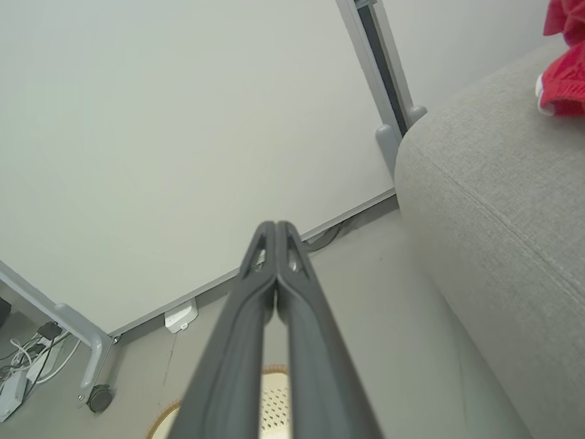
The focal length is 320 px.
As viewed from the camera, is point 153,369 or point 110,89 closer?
point 110,89

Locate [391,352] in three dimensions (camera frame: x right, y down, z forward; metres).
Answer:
(0.175, 0.236, 0.563)

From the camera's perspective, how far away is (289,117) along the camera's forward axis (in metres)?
0.650

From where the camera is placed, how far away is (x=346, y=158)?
71.8cm

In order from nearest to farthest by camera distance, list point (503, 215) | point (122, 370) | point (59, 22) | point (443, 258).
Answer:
point (503, 215) → point (443, 258) → point (59, 22) → point (122, 370)

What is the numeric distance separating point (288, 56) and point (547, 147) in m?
0.471

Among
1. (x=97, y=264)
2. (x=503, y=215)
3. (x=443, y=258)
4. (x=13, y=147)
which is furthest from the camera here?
(x=97, y=264)

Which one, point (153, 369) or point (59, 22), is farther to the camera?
point (153, 369)

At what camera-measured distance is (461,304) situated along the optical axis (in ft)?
1.170

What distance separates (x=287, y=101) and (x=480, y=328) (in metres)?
0.510

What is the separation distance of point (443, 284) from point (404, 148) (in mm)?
189

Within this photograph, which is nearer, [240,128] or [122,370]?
[240,128]

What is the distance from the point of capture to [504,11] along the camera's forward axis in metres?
0.609

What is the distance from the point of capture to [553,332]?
0.203 meters

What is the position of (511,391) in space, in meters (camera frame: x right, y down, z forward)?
(0.213, 0.168, 0.306)

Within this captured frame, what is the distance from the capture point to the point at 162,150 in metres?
0.644

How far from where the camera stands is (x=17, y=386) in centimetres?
98.5

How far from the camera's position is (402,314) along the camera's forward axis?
23.98 inches

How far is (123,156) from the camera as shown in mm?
636

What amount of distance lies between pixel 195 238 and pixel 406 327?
1.667 feet

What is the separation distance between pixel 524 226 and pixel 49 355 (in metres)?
1.484

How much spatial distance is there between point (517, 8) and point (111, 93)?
2.664ft

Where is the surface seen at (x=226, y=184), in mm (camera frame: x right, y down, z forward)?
(-151, -80, 705)
